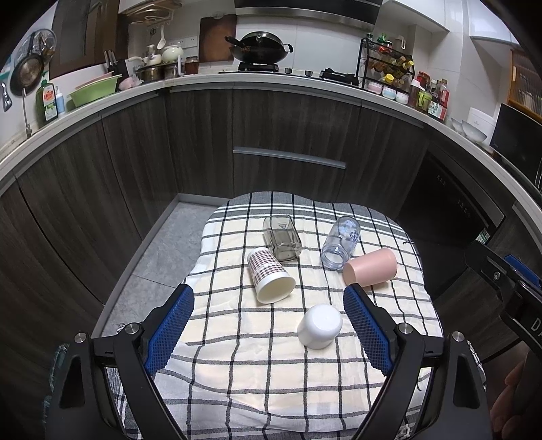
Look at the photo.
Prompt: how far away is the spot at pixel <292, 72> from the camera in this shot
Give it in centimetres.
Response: Around 89 centimetres.

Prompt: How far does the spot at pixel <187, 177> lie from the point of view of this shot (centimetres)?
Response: It's about 119 centimetres away.

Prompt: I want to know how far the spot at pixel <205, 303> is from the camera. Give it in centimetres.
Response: 37 centimetres or so.

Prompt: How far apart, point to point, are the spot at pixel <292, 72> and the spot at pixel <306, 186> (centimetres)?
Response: That's roughly 66 centimetres.

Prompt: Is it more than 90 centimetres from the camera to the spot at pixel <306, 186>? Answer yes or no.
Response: Yes.

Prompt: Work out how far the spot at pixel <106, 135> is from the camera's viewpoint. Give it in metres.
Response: About 0.55 metres.

